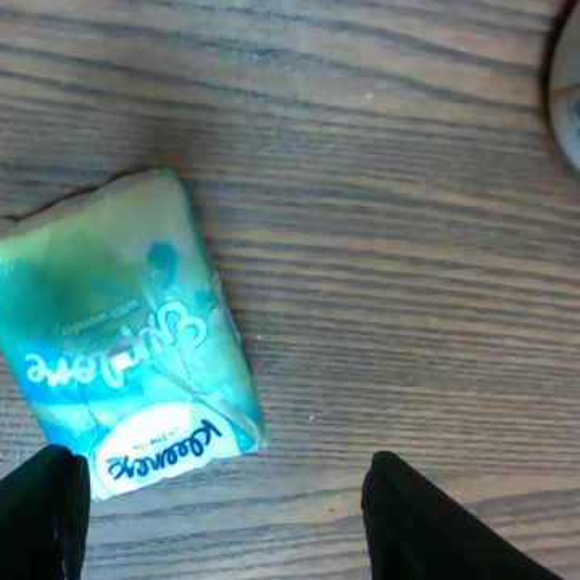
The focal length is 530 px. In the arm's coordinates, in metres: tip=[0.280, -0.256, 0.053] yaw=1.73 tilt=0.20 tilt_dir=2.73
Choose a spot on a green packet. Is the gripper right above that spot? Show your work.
Green packet: at (95, 290)
Going straight down, the gripper lands at: (202, 393)
Offset right in the picture: about -0.023 m
Offset up in the picture: about 0.026 m
Picture right, in the arm's axes = (cos(yaw), sin(yaw)) = (cos(1.73), sin(1.73)) = (-0.159, 0.987)
Picture up, in the arm's axes = (-sin(yaw), cos(yaw)) = (-0.987, -0.159)
Move = offset right * picture right + offset up * picture up = -0.023 * (-0.159, 0.987) + 0.026 * (-0.987, -0.159) = (-0.022, -0.027) m
Target = tip + move = (0.280, -0.256) + (-0.022, -0.027) = (0.258, -0.283) m
Length of the move = sqrt((-0.022)^2 + (-0.027)^2) = 0.035 m
Lined up (within 0.02 m)? 0.035 >= 0.02, so no
